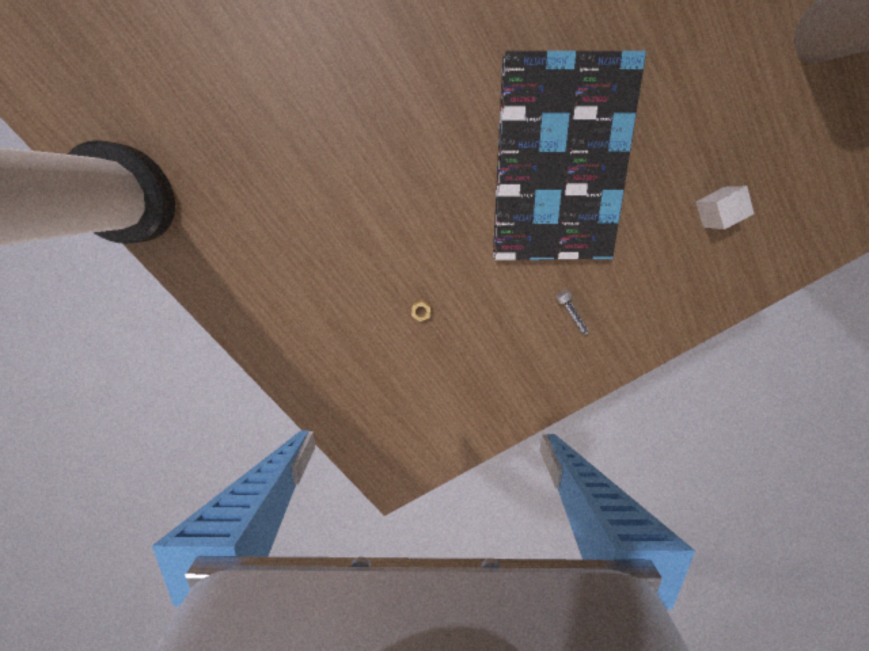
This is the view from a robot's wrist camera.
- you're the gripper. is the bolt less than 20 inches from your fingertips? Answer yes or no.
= yes
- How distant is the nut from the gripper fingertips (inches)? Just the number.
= 9.2
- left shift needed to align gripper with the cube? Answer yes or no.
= no
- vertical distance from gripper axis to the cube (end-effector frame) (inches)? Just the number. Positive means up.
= 3.6
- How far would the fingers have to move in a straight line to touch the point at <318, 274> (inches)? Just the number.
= 10.5
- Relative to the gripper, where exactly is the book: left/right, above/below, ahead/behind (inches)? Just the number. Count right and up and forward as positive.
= 4.9, 5.4, 9.1
